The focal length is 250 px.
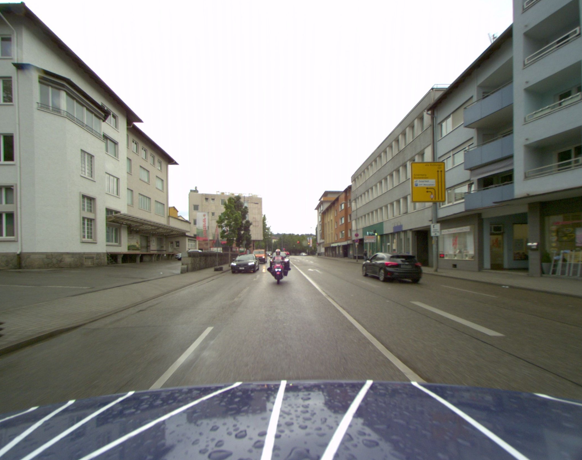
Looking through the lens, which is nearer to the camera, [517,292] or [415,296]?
[415,296]

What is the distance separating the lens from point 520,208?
14789 millimetres

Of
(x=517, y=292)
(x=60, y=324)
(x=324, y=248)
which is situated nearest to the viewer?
(x=60, y=324)

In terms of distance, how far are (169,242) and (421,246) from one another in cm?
3875

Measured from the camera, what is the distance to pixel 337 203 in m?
57.8

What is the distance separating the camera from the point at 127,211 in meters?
29.9

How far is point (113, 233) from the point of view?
27.5 meters

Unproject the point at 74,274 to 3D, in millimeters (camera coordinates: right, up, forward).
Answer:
(-13740, -2824, 15519)

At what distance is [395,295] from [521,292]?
5.75 meters

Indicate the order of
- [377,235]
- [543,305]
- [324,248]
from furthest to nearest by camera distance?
[324,248], [377,235], [543,305]

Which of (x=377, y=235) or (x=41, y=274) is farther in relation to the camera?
(x=377, y=235)

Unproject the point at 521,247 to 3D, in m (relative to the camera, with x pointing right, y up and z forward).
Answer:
(15.15, -1.19, 17.16)

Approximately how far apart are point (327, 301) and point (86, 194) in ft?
75.8

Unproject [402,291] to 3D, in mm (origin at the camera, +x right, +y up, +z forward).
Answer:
(4330, -2412, 9869)

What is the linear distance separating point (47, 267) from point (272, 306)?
65.5 ft

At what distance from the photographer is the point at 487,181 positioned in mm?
20078

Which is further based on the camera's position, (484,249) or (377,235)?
(377,235)

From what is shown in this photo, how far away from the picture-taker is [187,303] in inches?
327

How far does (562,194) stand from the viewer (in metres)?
11.5

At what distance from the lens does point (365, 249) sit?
1540 inches

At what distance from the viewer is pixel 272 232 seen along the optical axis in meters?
80.0

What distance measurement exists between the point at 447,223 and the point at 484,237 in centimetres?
342

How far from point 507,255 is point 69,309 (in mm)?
22891
